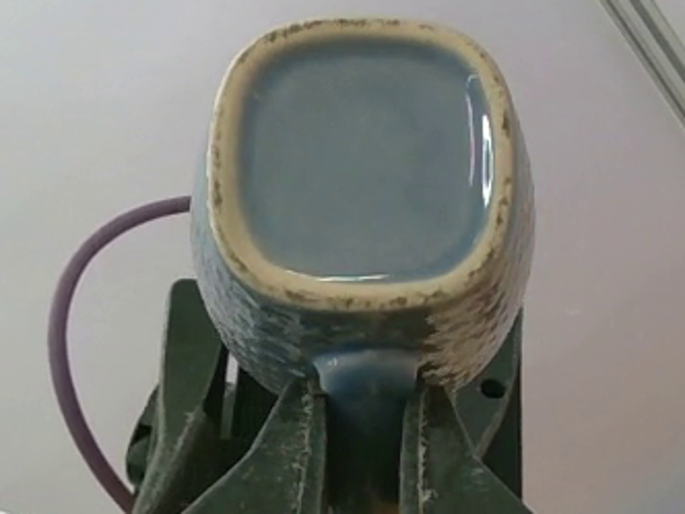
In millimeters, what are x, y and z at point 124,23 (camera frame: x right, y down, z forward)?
(-197, -212, 821)

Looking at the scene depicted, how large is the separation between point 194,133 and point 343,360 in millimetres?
728

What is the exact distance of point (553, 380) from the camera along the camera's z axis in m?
0.866

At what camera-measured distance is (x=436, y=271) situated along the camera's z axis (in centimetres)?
12.2

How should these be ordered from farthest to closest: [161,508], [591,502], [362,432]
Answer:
1. [591,502]
2. [161,508]
3. [362,432]

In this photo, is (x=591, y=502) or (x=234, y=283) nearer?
(x=234, y=283)

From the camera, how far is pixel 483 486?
0.094 metres

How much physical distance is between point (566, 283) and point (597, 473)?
19.3 cm

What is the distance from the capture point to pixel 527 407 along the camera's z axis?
864 mm

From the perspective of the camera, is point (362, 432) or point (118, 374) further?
point (118, 374)

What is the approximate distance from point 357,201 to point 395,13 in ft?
2.479

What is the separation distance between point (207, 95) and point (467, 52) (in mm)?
727

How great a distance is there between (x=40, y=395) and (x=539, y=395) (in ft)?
1.562

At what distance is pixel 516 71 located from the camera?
85.8 cm

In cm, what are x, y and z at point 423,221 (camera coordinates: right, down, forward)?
(1.2, -0.5, 12.4)

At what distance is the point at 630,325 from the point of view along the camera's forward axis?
87.2 centimetres

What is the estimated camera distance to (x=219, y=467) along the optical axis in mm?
240

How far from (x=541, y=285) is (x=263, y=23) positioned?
1.195 feet

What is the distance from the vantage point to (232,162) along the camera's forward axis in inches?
4.93

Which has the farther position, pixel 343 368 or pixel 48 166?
pixel 48 166

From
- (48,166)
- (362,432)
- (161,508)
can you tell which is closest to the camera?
(362,432)

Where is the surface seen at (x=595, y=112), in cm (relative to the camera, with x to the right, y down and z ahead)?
(24.8, -14.1, 86.6)

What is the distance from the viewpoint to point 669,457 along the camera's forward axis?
87.7cm
